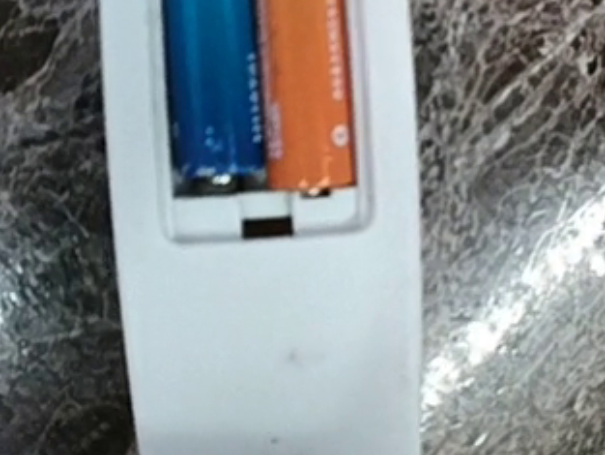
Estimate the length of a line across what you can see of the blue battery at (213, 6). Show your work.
Actual size ≈ 1.0 cm
Edges: (162, 11), (251, 4)
Size in the image = √((251 − 162)² + (11 − 4)²) = 89 px
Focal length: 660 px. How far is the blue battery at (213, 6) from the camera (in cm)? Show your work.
Depth = focal length × actual size / size in the image = 660 × 1.0 / 89 = 7.4 cm
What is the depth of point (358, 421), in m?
0.074
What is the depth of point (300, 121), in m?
0.075
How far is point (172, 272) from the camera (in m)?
0.074
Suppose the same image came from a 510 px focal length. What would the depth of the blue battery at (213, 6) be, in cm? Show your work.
Depth = focal length × actual size / size in the image = 510 × 1.0 / 89 = 5.7 cm
